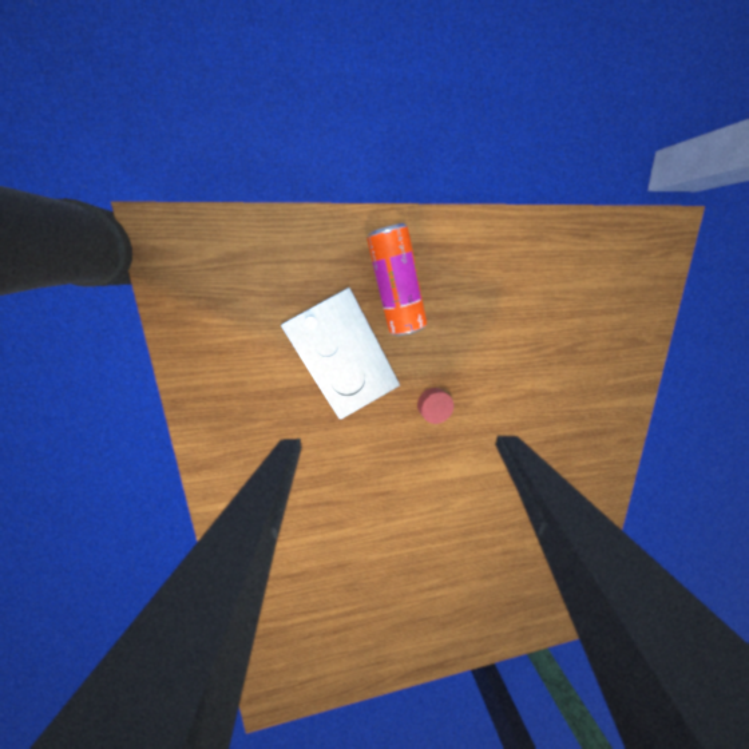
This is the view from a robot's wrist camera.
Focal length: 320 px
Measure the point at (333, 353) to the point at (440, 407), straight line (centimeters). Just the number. 18.5
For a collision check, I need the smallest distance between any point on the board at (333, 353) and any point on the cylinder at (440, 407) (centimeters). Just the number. 4.3
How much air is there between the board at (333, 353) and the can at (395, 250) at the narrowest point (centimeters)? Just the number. 2.2
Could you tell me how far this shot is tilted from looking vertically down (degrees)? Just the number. 21
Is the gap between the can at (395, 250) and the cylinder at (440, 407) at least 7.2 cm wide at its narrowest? Yes
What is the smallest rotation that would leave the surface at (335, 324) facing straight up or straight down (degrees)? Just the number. 0
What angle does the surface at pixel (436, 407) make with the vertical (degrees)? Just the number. 90
